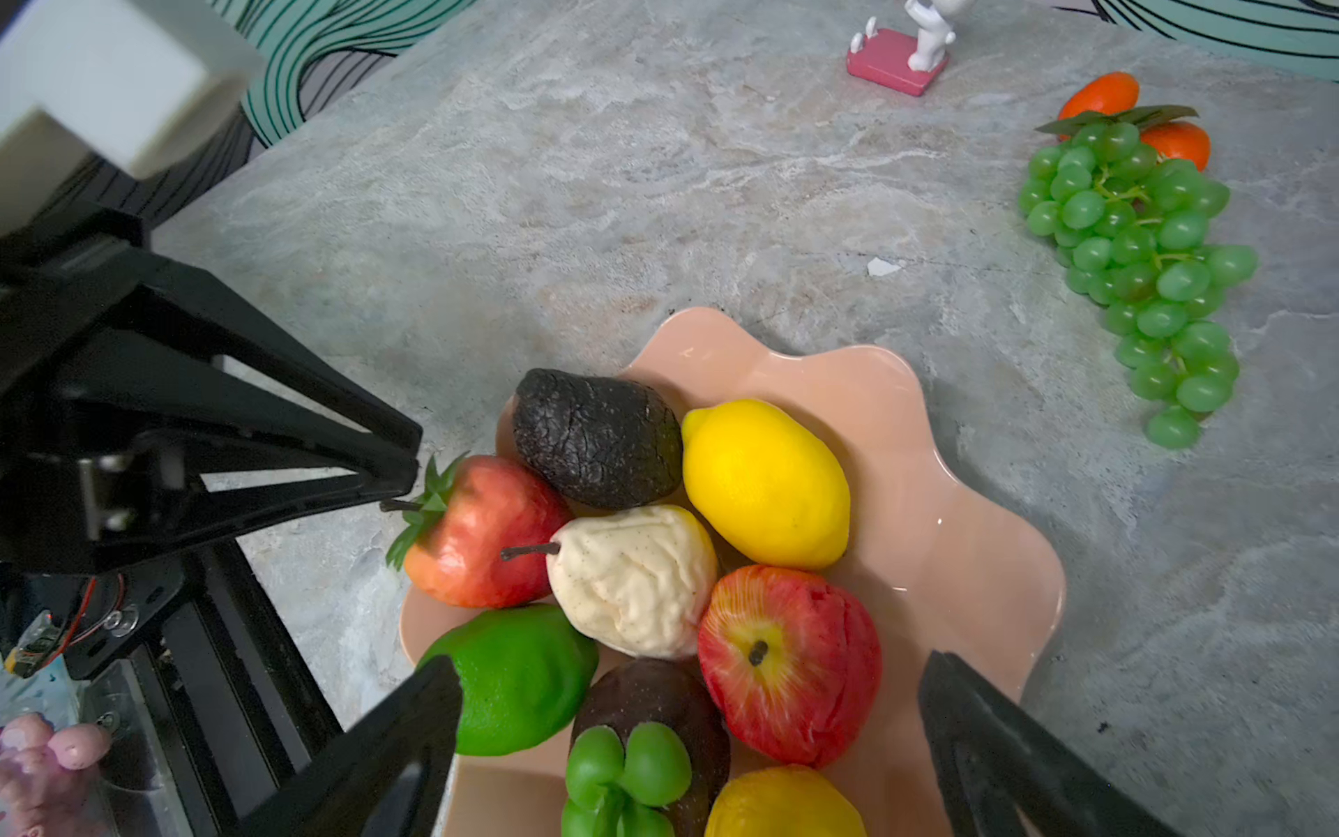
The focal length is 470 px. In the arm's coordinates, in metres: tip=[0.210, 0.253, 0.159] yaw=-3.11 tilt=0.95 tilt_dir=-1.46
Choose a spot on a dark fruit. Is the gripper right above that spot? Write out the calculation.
Dark fruit: at (653, 709)
Where the gripper would land: (713, 675)
Offset right in the picture ≈ -0.020 m
Offset up in the picture ≈ -0.010 m
Picture right, in the arm's axes = (cos(yaw), sin(yaw)) = (cos(-3.11), sin(-3.11)) = (-1.000, -0.032)
Picture up, in the arm's axes = (-sin(yaw), cos(yaw)) = (0.032, -1.000)
Move = offset right · picture right + offset up · picture up = -0.020 · (-1.000, -0.032) + (-0.010) · (0.032, -1.000) = (0.020, 0.011) m
Goal = tip + move = (0.210, 0.253) + (0.020, 0.011) = (0.230, 0.264) m
Distance to move = √(0.020² + 0.011²) = 0.023 m
Lined up (within 0.02 m)? 0.023 ≥ 0.02, so no
